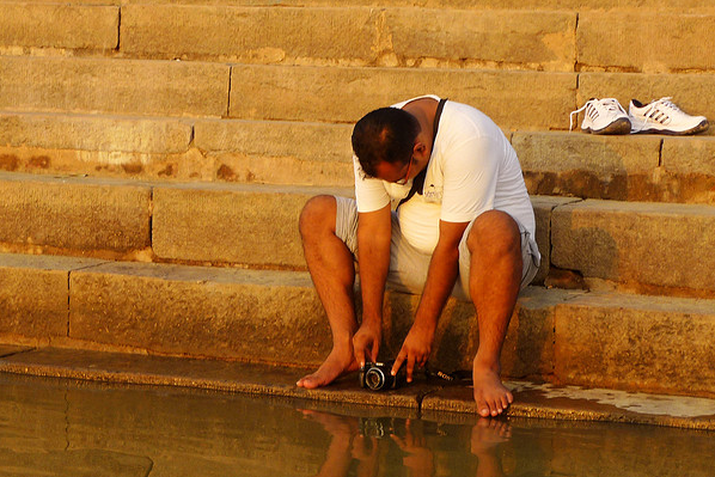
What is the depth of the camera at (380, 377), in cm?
493.0
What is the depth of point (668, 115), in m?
5.891
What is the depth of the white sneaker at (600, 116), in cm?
586.7
